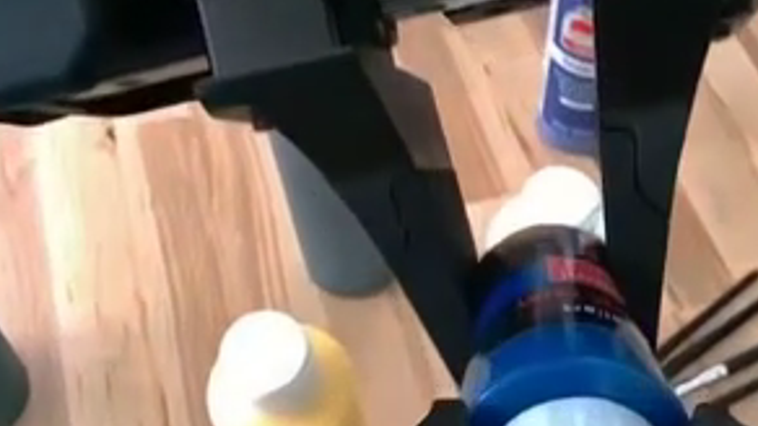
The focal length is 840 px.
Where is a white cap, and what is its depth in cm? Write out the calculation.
Position in the image: (268, 380)
Opposite edges: (210, 380), (313, 351)
Apparent span = sqrt((313 - 210)^2 + (380 - 351)^2) = 107 px
Physical span ≈ 3.4 cm
Distance = focal length * physical span / apparent span = 840 * 3.4 / 107 = 26.7 cm
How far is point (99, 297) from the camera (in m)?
0.435
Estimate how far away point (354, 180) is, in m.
0.147
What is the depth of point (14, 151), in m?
0.470
